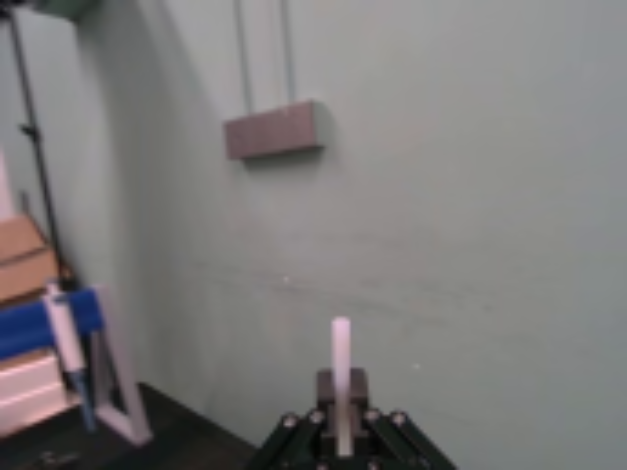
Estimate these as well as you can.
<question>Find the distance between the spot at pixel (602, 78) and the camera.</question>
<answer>48.6 centimetres</answer>
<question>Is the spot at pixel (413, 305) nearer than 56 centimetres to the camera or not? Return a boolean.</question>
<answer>False</answer>
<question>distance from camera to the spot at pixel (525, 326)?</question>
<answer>59.5 centimetres</answer>
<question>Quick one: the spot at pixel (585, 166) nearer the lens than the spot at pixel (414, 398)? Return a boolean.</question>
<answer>True</answer>
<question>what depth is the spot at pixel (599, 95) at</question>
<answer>49.0 centimetres</answer>
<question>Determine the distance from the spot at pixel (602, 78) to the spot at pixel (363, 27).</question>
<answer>37.9 centimetres</answer>
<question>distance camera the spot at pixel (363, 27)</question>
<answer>67.5 centimetres</answer>
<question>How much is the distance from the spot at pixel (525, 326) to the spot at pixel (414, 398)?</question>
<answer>26.4 centimetres</answer>
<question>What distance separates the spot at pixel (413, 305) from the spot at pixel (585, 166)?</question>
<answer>34.7 centimetres</answer>
